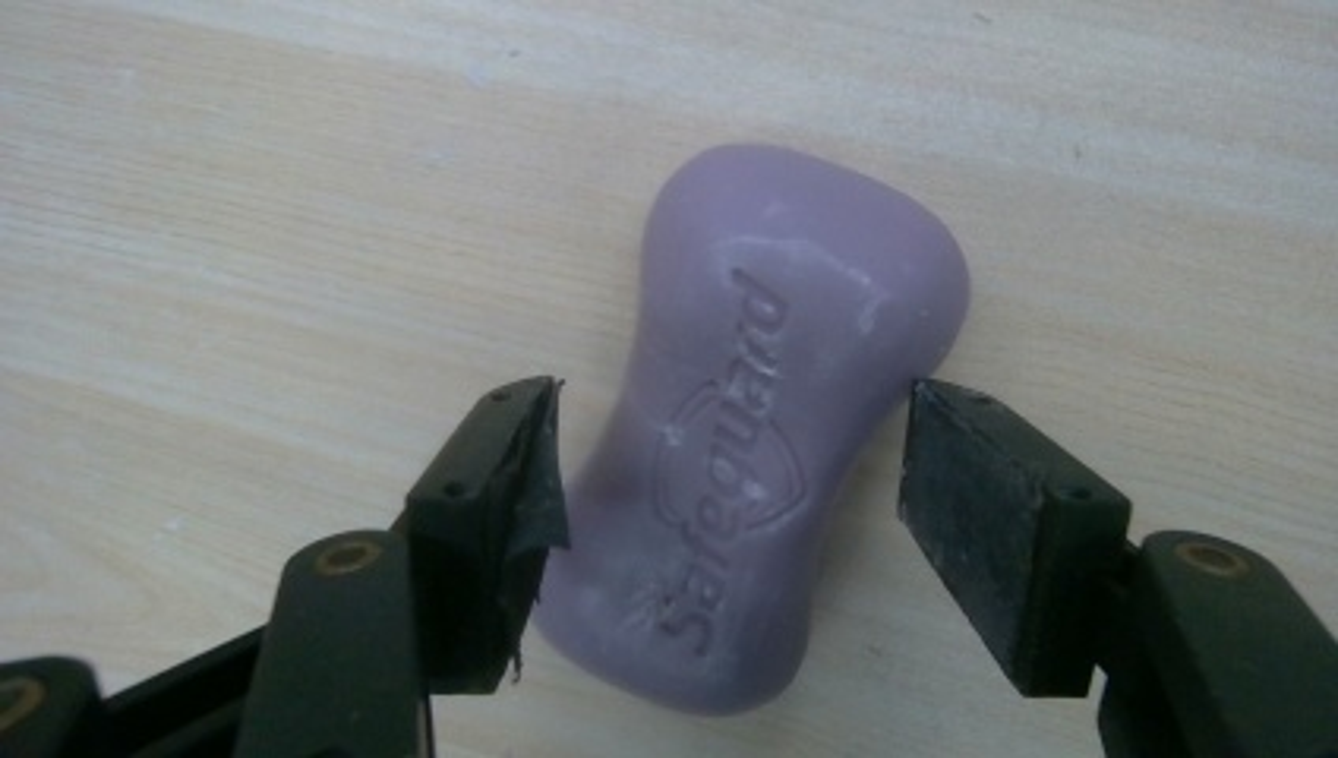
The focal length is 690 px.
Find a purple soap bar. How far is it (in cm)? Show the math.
Location: (806, 270)
Edge pixels: (627, 685), (847, 171)
Size in pixels = sqrt((847 - 627)^2 + (685 - 171)^2) = 559 px
True size: about 8.2 cm
Depth = focal length * true size / size in pixels = 690 * 8.2 / 559 = 10.1 cm
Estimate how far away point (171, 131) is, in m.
0.143
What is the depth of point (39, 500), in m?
0.161
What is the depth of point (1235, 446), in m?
0.121
